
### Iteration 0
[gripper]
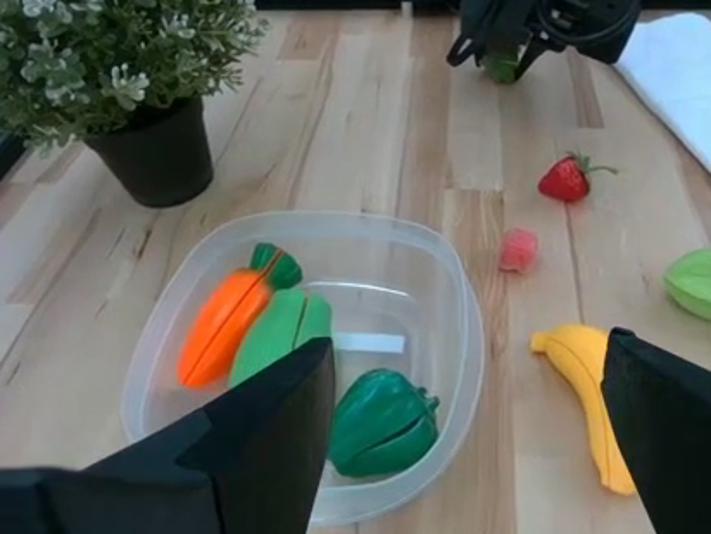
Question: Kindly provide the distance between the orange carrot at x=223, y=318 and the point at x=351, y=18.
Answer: 43.0 centimeters

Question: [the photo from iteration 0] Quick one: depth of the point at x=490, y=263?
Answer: 36.7 centimeters

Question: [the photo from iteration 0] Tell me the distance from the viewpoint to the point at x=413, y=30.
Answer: 58.3 centimeters


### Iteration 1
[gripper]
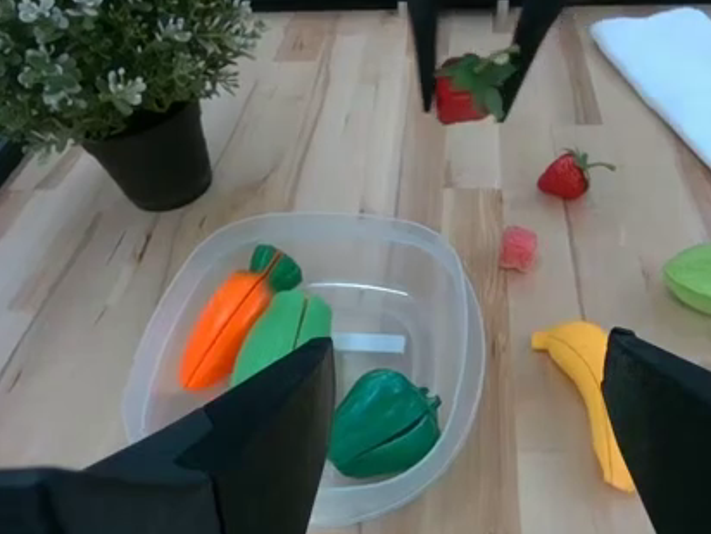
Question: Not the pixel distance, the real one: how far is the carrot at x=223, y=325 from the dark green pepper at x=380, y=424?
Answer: 10.7 centimeters

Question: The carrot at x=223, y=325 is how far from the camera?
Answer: 31.1 centimeters

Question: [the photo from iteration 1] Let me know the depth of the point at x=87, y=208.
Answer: 45.2 centimeters

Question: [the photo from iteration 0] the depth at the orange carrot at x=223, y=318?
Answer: 31.2 centimeters

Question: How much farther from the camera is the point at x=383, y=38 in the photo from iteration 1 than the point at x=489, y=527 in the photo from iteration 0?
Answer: 31.5 centimeters

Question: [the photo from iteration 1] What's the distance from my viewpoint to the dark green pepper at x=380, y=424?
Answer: 25.6 centimeters

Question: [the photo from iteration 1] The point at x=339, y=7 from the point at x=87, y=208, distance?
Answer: 35.7 centimeters

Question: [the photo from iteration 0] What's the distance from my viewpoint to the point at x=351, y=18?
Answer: 61.2 centimeters

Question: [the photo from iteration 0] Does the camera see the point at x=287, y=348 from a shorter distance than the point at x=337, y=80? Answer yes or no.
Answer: yes

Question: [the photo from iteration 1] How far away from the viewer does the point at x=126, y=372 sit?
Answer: 34.8 centimeters

